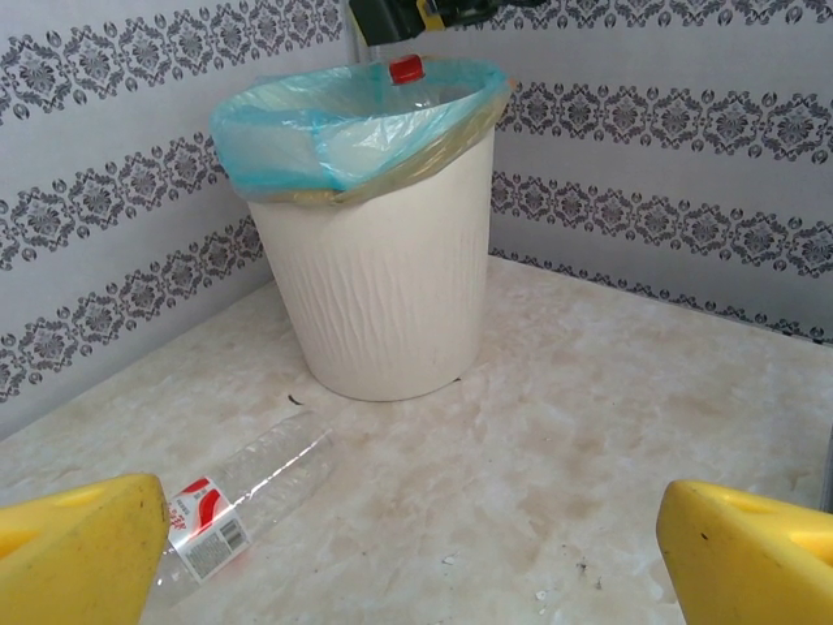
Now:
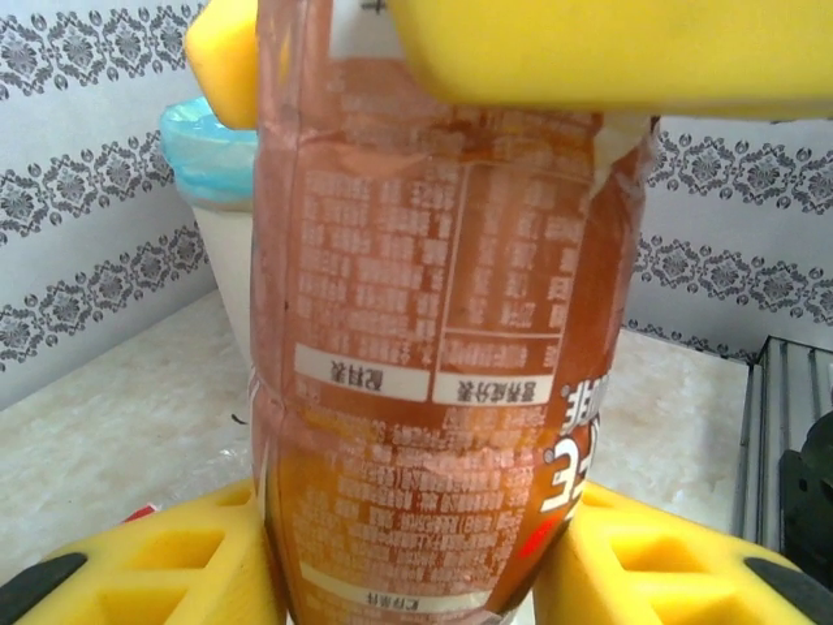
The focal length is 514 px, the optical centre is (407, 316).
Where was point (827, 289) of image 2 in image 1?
out of view
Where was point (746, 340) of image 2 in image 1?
out of view
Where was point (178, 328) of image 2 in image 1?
[244, 314]
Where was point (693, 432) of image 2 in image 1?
[773, 423]
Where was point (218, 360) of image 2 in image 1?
[278, 343]
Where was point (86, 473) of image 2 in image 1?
[157, 447]
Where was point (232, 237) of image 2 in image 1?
[278, 222]
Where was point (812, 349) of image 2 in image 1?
out of view
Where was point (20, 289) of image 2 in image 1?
[102, 278]
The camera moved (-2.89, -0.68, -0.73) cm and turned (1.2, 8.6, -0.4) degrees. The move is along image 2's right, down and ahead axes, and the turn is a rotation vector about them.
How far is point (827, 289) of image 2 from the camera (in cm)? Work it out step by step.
Match in image 1: out of view, so can't triangulate
Estimated depth ~ 60.1 cm
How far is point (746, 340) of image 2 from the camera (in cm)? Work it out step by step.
Match in image 1: out of view, so can't triangulate
Estimated depth ~ 67.7 cm
